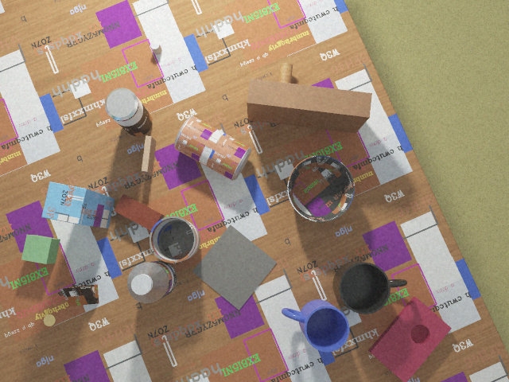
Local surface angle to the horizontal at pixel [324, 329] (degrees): 0
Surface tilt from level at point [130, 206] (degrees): 0
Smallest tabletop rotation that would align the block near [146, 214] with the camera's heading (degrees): 63
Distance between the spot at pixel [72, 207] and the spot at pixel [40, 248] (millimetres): 170
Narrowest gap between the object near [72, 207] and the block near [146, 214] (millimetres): 10
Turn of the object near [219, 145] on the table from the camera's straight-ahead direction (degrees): 61
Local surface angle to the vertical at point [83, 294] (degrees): 39
